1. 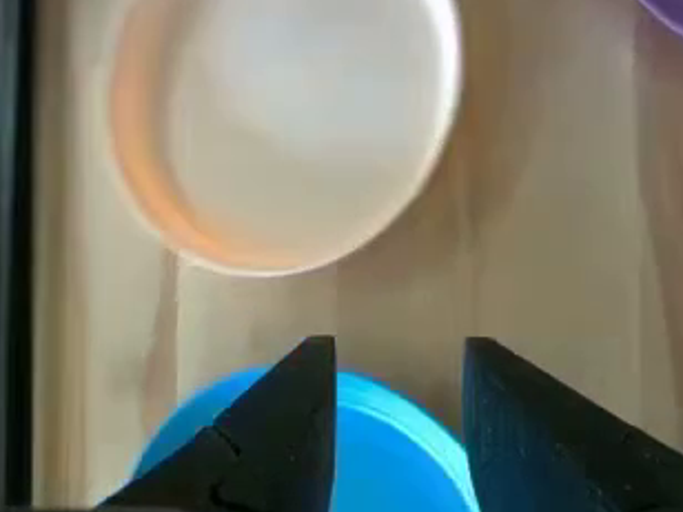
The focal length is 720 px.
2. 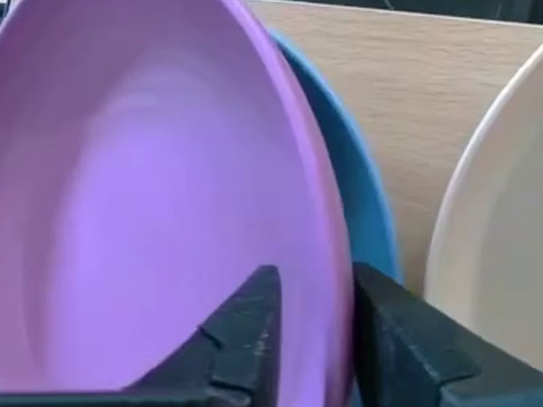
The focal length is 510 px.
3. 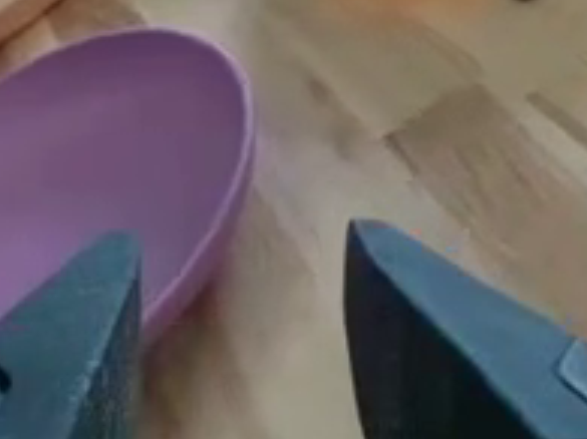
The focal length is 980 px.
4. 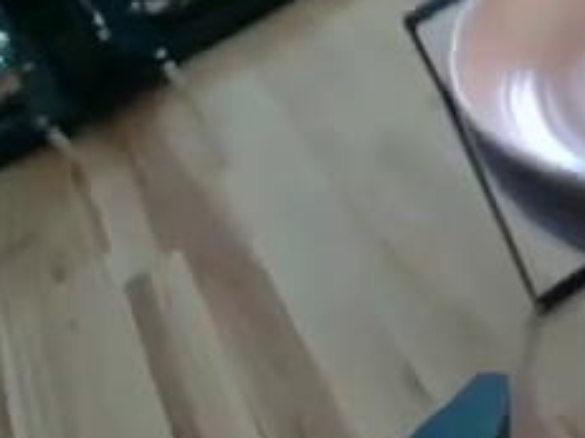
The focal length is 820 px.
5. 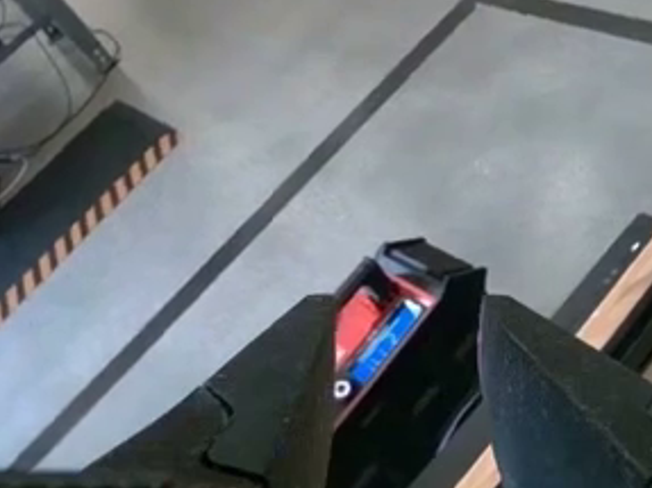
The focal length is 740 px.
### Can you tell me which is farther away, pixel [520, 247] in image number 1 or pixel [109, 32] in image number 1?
pixel [109, 32] in image number 1

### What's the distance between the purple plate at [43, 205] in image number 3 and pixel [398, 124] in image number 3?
about 150 mm

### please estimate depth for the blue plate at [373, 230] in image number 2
about 134 mm

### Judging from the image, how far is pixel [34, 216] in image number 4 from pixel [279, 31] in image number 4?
about 244 mm

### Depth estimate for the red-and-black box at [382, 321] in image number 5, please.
about 1099 mm

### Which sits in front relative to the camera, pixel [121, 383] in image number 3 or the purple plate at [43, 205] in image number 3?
pixel [121, 383] in image number 3

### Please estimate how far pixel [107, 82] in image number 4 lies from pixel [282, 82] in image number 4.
about 161 mm

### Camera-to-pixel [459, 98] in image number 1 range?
about 323 mm

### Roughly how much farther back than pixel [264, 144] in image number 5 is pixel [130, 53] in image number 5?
about 753 mm

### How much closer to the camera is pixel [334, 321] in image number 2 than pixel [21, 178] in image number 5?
2612 mm

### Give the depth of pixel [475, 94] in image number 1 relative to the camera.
about 321 mm

